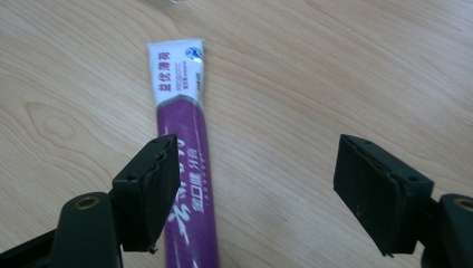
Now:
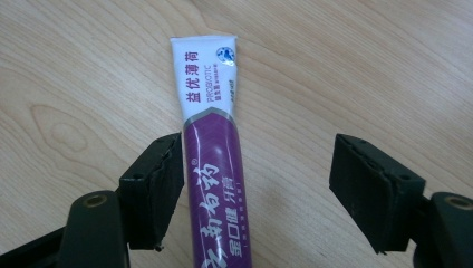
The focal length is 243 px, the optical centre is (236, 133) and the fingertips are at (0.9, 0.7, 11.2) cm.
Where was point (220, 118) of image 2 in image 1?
[188, 103]
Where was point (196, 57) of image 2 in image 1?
[168, 56]
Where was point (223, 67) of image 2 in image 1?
[191, 63]
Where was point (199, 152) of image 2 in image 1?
[168, 129]
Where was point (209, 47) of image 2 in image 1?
[179, 48]
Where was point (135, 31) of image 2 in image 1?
[118, 40]
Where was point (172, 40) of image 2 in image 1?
[148, 45]
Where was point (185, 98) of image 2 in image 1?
[158, 88]
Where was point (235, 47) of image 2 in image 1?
[203, 48]
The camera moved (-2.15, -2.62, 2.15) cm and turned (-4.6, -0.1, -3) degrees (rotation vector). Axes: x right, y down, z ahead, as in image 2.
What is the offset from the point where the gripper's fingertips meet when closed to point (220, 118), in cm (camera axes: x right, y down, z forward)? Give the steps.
Same point in image 1: (188, 103)
Lens distortion: small
Without the rotation = (188, 103) rotated by (4.6, 0.1, 3) degrees = (190, 80)
Shift in y = 80 - 118 = -38 px
Pixels from centre = 80 - 133 = -53 px
Depth = (focal length × move down - pixels from centre × move ahead) / shift = (243 × (-2.62) - (-53) × 2.15) / (-38) = (-636.66 - (-113.95)) / (-38) = -522.71 / (-38) = 13.8 cm
Right of the camera = (x - centre x) × depth / focal length = (220 - 236) × 13.8 / 243 = -0.9 cm
Down from the camera = (y - centre y) × depth / focal length = (118 - 133) × 13.8 / 243 = -0.9 cm
From the fingertips = (right, down, depth) - fingertips = (-0.9, -0.9, 13.8) - (0.9, 0.7, 11.2) = (-1.8, -1.6, 2.6) cm
Would the fingertips close on that exact spot? no
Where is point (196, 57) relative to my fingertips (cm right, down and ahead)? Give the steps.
Same point in image 1: (168, 56)
Lens distortion: small
Without the rotation = (168, 56) rotated by (4.6, 0.1, 3) degrees = (171, 30)
Shift in y = 30 - 57 = -27 px
Pixels from centre = 30 - 133 = -103 px
Depth = (focal length × move down - pixels from centre × move ahead) / shift = (243 × (-2.62) - (-103) × 2.15) / (-27) = (-636.66 - (-221.45)) / (-27) = -415.21 / (-27) = 15.4 cm
Right of the camera = (x - centre x) × depth / focal length = (196 - 236) × 15.4 / 243 = -2.5 cm
Down from the camera = (y - centre y) × depth / focal length = (57 - 133) × 15.4 / 243 = -4.8 cm
From the fingertips = (right, down, depth) - fingertips = (-2.5, -4.8, 15.4) - (0.9, 0.7, 11.2) = (-3.4, -5.5, 4.2) cm
Would the fingertips close on that exact spot? no
